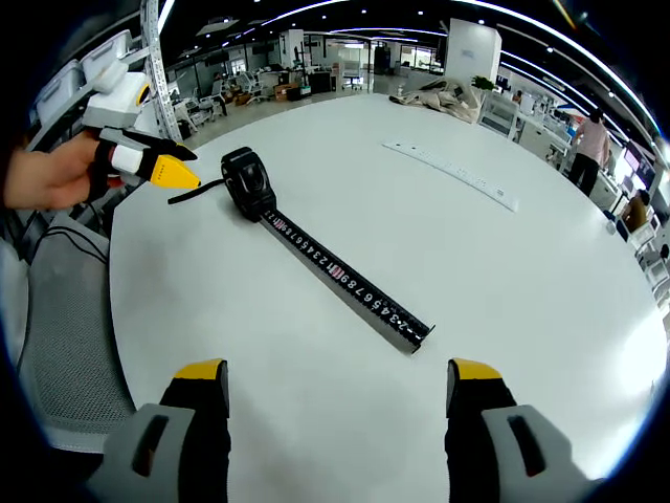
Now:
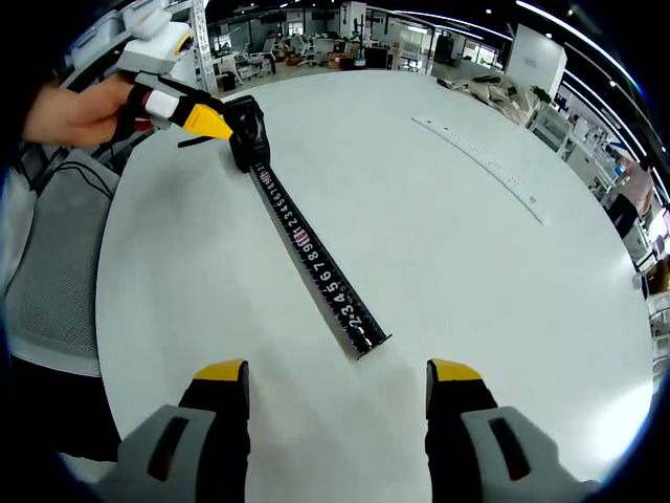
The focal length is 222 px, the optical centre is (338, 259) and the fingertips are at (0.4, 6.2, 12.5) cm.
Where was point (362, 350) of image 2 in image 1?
[416, 344]
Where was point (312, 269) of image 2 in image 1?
[356, 295]
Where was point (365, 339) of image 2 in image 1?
[415, 336]
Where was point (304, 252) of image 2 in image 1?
[342, 282]
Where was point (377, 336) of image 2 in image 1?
[423, 331]
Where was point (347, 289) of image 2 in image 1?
[389, 303]
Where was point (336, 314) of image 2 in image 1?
[388, 324]
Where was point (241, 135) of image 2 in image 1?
[249, 187]
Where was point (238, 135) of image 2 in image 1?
[246, 188]
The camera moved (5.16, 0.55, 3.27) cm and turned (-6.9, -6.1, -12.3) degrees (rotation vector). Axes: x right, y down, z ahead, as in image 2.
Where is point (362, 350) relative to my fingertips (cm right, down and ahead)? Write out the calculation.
In image 1: (416, 344)
Lens distortion: too large to triangulate
Depth by eye ≈ 13.1 cm
Right of the camera ≈ 1.5 cm
Down from the camera ≈ 5.8 cm
Offset = (right, down, depth) - fingertips = (1.5, 5.8, 13.1) - (0.4, 6.2, 12.5) = (1.1, -0.4, 0.6) cm
Would closing now pinch that exact spot? maybe
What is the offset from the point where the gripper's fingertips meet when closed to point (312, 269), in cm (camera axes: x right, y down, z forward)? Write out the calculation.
In image 1: (356, 295)
Lens distortion: small
Without the rotation = (356, 295) rotated by (6.9, 6.1, 12.3) degrees = (374, 274)
Parallax in x = 374 - 312 = 62 px
Pixels from centre = 374 - 338 = 36 px
Depth = (focal length × move right - pixels from centre × move ahead) / parallax = (222 × 5.16 - 36 × 3.27) / 62 = (1145.52 - 117.72) / 62 = 1027.8 / 62 = 16.6 cm
Right of the camera = (x - centre x) × depth / focal length = (312 - 338) × 16.6 / 222 = -1.9 cm
Down from the camera = (y - centre y) × depth / focal length = (269 - 259) × 16.6 / 222 = 0.7 cm
Offset = (right, down, depth) - fingertips = (-1.9, 0.7, 16.6) - (0.4, 6.2, 12.5) = (-2.3, -5.5, 4.1) cm
Would closing now pinch that exact spot? no
